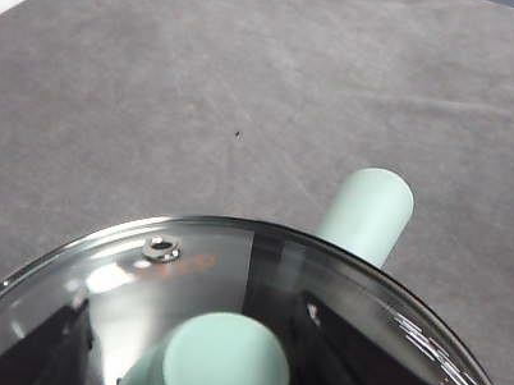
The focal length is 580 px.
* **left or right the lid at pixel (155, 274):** left
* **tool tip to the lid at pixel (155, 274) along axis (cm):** 6
